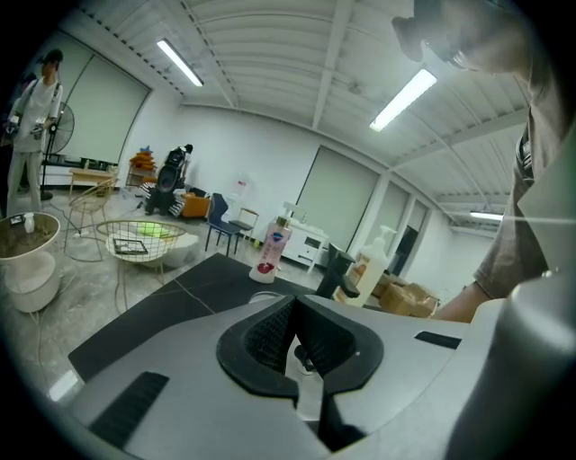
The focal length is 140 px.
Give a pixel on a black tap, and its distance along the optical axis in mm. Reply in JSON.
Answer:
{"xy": [336, 269], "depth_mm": 398}

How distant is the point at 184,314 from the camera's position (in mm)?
185

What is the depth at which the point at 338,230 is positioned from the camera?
3.077 m

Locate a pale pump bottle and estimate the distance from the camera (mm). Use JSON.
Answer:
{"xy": [371, 260], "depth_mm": 369}

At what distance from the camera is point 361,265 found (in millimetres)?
399

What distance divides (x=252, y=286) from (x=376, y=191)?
3.416m

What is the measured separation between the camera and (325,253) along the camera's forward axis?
294.8 cm

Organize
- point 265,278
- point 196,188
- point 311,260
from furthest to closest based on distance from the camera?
point 196,188 → point 311,260 → point 265,278

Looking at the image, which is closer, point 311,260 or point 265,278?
point 265,278

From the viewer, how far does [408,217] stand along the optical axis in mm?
2845

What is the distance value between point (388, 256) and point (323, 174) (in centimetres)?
257.9

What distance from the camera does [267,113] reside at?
7.939ft

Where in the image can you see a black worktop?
(157, 309)

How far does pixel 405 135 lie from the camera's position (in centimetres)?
165.3

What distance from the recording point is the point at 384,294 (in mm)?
2212

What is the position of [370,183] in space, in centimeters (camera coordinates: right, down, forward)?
(185.5, -109.8, 294.1)

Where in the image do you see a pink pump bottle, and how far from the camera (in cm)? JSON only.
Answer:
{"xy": [270, 255], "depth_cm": 38.3}

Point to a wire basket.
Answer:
[142,240]

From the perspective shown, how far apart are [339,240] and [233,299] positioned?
3080 millimetres

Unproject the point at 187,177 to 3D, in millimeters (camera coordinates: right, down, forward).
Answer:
(-2614, -1287, 2767)

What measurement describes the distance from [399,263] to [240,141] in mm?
5237

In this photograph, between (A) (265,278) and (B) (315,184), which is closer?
(A) (265,278)
